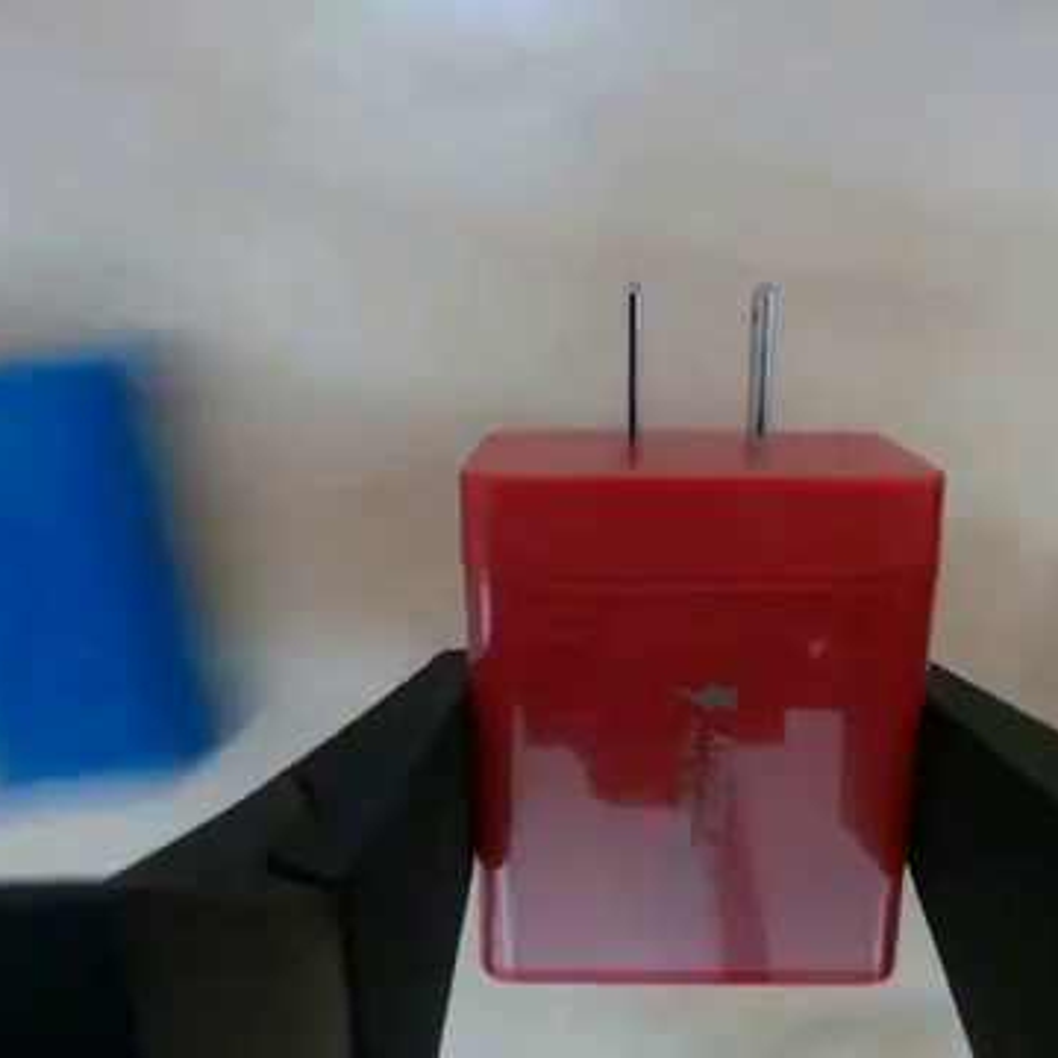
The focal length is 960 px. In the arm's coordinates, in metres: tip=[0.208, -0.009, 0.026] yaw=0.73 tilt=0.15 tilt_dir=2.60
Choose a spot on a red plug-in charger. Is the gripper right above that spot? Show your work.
Red plug-in charger: at (703, 706)
Spot straight below the gripper: (690, 693)
Gap right in the image ≈ 0.000 m
Gap up in the image ≈ 0.007 m
Image right, in the arm's axes = (cos(yaw), sin(yaw)) = (cos(0.73), sin(0.73)) = (0.745, 0.667)
Image up, in the arm's axes = (-sin(yaw), cos(yaw)) = (-0.667, 0.745)
Move = gap right * image right + gap up * image up = 0.000 * (0.745, 0.667) + 0.007 * (-0.667, 0.745) = (-0.005, 0.005) m
Target = tip + move = (0.208, -0.009) + (-0.005, 0.005) = (0.203, -0.004) m
Length of the move = sqrt((-0.005)^2 + 0.005^2) = 0.007 m
Lined up (within 0.02 m)? 0.007 < 0.02, so yes
